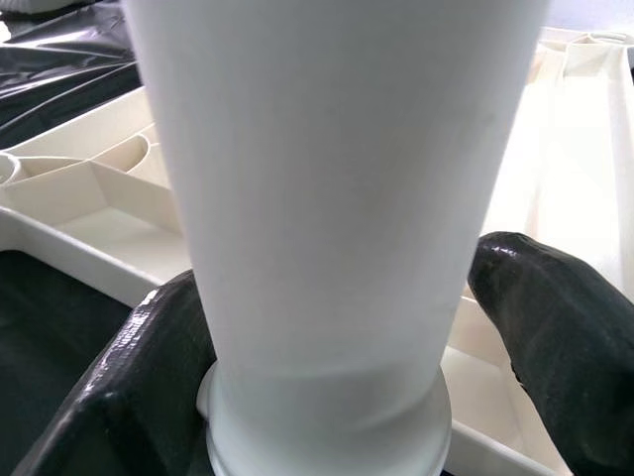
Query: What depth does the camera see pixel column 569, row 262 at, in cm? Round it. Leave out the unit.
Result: 7
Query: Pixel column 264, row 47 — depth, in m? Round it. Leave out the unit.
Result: 0.04
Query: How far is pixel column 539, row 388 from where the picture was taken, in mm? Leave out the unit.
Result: 66
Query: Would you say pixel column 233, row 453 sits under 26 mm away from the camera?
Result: No
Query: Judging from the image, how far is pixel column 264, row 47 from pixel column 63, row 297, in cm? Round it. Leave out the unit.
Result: 15
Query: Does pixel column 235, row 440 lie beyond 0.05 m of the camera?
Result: Yes
